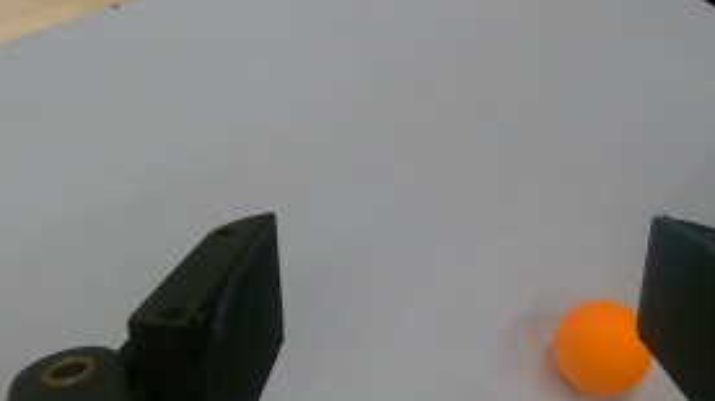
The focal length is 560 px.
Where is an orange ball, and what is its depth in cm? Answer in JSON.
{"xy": [599, 355], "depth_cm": 22.5}
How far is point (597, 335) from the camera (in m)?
0.226
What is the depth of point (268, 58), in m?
0.331
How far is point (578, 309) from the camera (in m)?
0.238
